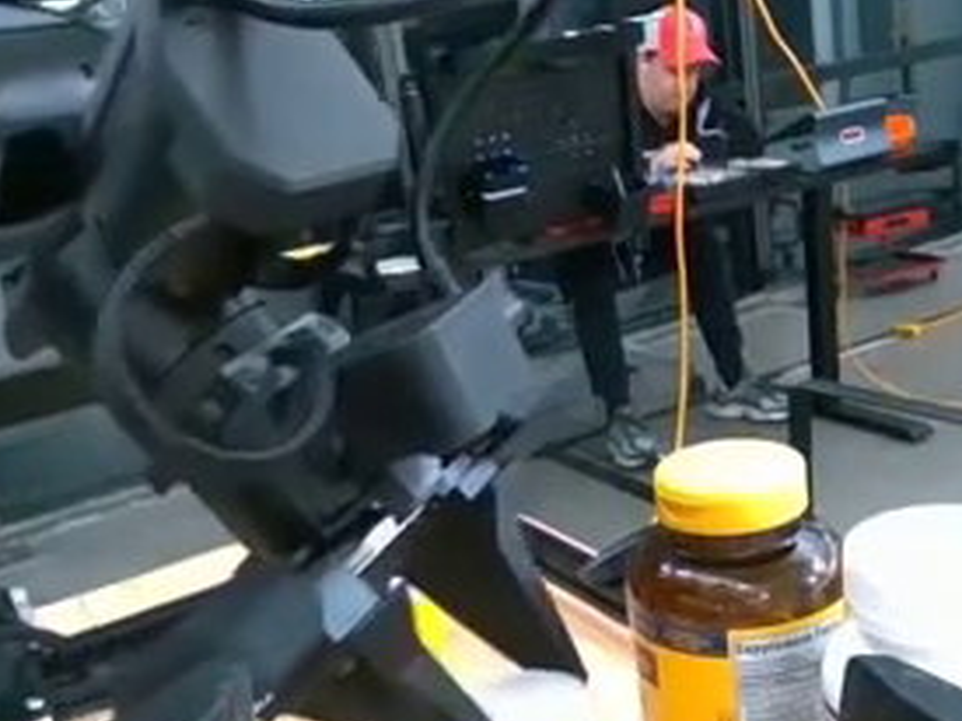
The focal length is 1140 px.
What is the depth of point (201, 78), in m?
0.286
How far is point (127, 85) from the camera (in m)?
0.303
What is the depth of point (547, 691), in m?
0.367
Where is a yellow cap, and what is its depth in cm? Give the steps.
Position in the image: (725, 484)
Edges: (655, 486), (806, 486)
Apparent size = 806 − 655 = 151 px
Physical size ≈ 4.5 cm
Depth = focal length × physical size ÷ apparent size = 1140 × 4.5 ÷ 151 = 34.0 cm
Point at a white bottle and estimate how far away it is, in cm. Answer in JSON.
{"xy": [949, 561], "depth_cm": 28.6}
